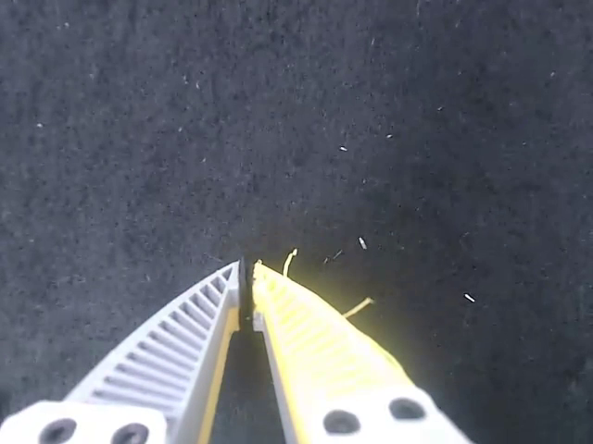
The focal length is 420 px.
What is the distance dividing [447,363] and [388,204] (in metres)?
0.053

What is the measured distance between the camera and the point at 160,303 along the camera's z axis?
0.424 ft

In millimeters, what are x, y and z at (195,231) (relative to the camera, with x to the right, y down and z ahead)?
(-28, 5, 131)

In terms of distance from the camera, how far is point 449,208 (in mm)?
137

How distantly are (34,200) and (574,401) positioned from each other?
0.180 m

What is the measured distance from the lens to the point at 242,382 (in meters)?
0.130

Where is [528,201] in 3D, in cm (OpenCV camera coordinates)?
(7.9, -0.5, 13.8)

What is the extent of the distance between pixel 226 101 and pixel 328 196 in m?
0.044

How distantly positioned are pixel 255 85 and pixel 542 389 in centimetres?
13.3

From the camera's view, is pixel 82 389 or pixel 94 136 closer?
pixel 82 389

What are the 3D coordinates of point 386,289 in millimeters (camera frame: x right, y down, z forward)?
(32, 23, 134)

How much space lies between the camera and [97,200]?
12.9cm

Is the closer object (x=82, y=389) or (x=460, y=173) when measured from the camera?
(x=82, y=389)

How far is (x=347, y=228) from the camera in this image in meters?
0.135

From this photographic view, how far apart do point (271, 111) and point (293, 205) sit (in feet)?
0.102

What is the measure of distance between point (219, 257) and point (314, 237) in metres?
0.031

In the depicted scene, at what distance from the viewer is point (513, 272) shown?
136 mm

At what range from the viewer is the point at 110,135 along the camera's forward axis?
0.130m

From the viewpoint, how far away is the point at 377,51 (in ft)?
0.454

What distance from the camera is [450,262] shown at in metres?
0.135

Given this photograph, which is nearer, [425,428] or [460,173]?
[425,428]
